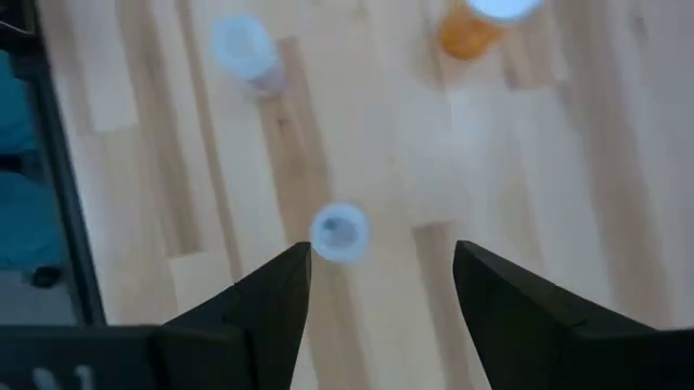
**Question:** Depth reading at the point at (x=459, y=164) in m? Round it.
**Answer:** 0.25 metres

**Question:** Let me check the distance from the point at (x=100, y=317) to the point at (x=459, y=164). [m] Round it.
**Answer:** 0.28 metres

**Question:** depth of the point at (x=100, y=317)
[m] Round it.
**Answer:** 0.25 metres

**Question:** Estimate the true distance between the point at (x=357, y=41) and the point at (x=221, y=306). [m] Round it.
**Answer:** 0.23 metres

**Question:** What depth would a depth sensor at the camera report for the point at (x=143, y=265) in m? Round it.
**Answer:** 0.25 metres

**Question:** What's the camera's distance to the point at (x=357, y=41) in m? Round it.
**Answer:** 0.25 metres

**Question:** Estimate the camera's range to the point at (x=341, y=346). [m] Round it.
**Answer:** 0.25 metres

**Question:** The point at (x=143, y=265) from the point at (x=272, y=168), distance in m? Round it.
**Answer:** 0.12 metres

